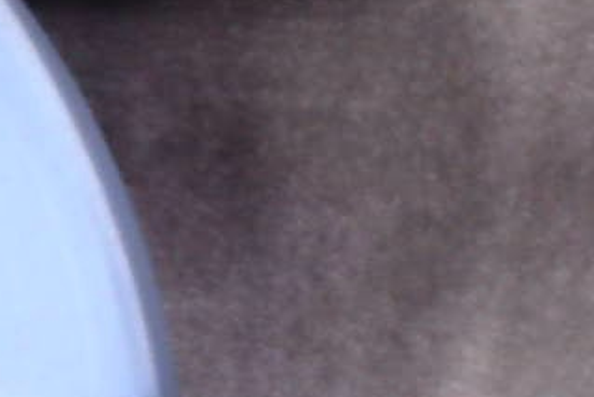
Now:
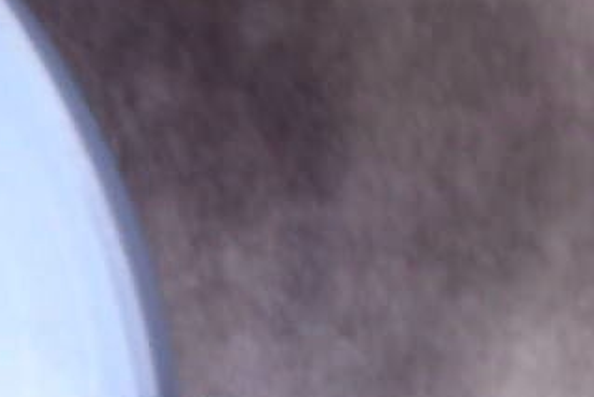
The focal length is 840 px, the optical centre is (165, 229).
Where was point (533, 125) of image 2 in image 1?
[394, 228]
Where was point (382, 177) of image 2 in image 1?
[263, 273]
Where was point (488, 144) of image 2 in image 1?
[356, 244]
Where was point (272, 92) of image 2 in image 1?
[162, 190]
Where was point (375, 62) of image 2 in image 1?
[254, 166]
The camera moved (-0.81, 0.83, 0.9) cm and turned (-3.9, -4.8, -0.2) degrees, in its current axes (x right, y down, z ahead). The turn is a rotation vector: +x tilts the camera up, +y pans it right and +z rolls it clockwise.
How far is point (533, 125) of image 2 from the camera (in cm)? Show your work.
In image 1: (394, 228)
Lens distortion: small
Corrected for the turn = (394, 228) rotated by (3.9, 4.8, 0.2) degrees = (472, 171)
Disparity in x = 472 − 533 = -61 px
Pixels from centre = 472 − 165 = 307 px
Depth = (focal length × move right − pixels from centre × move ahead) / disparity = (840 × (-0.81) − 307 × 0.9) / (-61) = (-680.4 − 276.3) / (-61) = -956.7 / (-61) = 15.7 cm
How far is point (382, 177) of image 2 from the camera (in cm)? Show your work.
In image 1: (263, 273)
Lens distortion: small
Corrected for the turn = (263, 273) rotated by (3.9, 4.8, 0.2) degrees = (335, 216)
Disparity in x = 335 − 382 = -47 px
Pixels from centre = 335 − 165 = 170 px
Depth = (focal length × move right − pixels from centre × move ahead) / disparity = (840 × (-0.81) − 170 × 0.9) / (-47) = (-680.4 − 153) / (-47) = -833.4 / (-47) = 17.7 cm
